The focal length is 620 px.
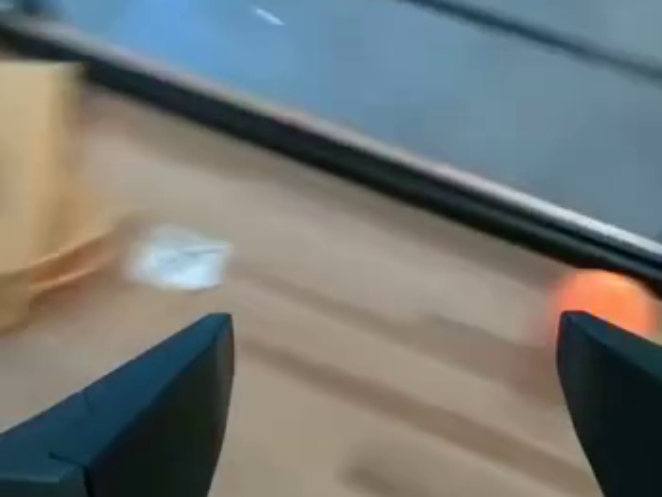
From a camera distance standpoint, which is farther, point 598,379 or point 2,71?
point 2,71

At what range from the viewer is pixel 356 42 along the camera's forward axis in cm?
162.2

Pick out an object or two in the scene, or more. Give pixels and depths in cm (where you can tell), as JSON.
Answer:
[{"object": "white tag", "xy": [177, 259], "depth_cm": 39.4}, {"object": "orange", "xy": [603, 299]}]

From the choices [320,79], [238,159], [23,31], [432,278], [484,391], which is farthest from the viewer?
[320,79]

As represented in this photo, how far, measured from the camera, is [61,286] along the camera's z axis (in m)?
0.38

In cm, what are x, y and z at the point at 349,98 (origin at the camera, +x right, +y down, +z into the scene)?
(4.6, -37.1, 151.7)

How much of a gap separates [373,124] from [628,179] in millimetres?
614

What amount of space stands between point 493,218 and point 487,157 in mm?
1075

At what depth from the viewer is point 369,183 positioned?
1.422 feet

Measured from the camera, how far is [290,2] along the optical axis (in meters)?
1.70

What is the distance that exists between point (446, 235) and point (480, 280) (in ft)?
0.13

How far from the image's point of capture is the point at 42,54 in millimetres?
477

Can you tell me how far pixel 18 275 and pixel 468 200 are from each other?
0.29 m

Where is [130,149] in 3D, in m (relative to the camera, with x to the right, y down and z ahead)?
(-0.142, -0.070, 0.439)

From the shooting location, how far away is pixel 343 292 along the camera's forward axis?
38.9 cm

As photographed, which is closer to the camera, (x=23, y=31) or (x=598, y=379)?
(x=598, y=379)

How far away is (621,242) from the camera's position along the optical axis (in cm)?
41.3

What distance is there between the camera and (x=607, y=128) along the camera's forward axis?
1.51 m
